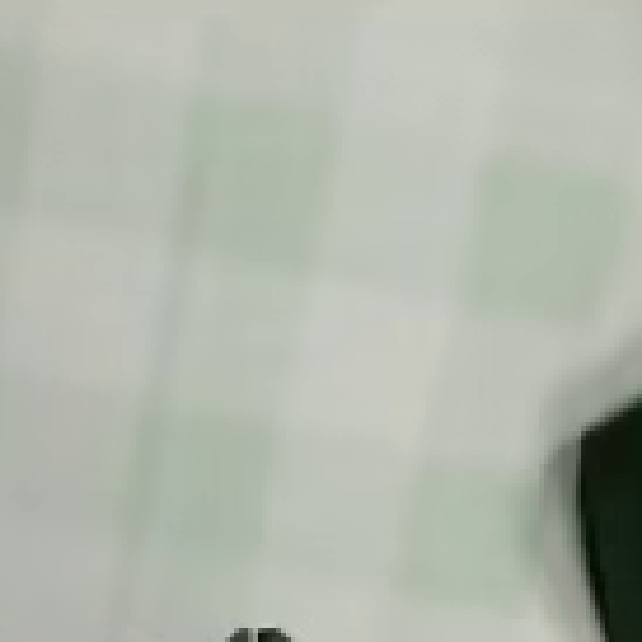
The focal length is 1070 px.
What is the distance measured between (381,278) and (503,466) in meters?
0.065

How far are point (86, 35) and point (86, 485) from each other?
0.124 m

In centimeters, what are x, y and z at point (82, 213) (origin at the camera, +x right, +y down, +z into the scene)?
(-6.6, -3.0, 29.7)

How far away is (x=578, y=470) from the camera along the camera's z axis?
0.316m

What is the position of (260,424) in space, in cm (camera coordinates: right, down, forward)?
(-1.7, 3.0, 30.7)

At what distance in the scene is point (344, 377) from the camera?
308 millimetres

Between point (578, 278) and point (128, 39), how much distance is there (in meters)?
0.140

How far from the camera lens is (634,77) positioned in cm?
30.8

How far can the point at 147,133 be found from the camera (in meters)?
0.299

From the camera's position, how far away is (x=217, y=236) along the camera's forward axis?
301mm

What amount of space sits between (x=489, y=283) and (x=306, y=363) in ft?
0.183

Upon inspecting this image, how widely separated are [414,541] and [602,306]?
8.5 centimetres

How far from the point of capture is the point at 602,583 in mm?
318

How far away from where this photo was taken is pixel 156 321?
302 millimetres

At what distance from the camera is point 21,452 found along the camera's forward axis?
303mm

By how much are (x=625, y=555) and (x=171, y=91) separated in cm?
18.5

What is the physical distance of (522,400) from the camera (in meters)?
0.313

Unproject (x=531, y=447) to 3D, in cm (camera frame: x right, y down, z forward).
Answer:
(6.1, 3.7, 31.4)
